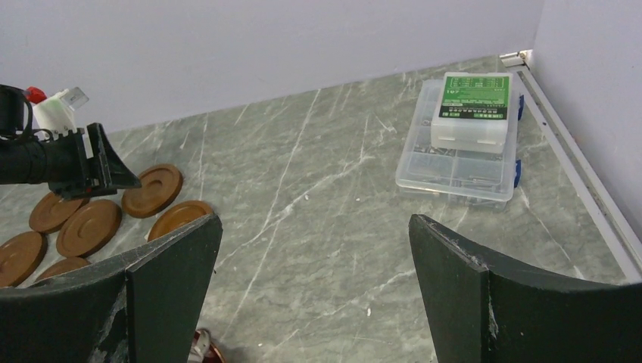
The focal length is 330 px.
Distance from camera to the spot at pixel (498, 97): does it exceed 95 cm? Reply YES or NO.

NO.

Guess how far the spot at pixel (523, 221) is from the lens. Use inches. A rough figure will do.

15 in.

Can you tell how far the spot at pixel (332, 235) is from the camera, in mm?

435 mm.

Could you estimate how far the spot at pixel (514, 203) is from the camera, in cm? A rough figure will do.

40 cm.

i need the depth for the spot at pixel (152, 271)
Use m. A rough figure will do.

0.09 m.

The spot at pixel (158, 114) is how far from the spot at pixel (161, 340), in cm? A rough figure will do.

70 cm.

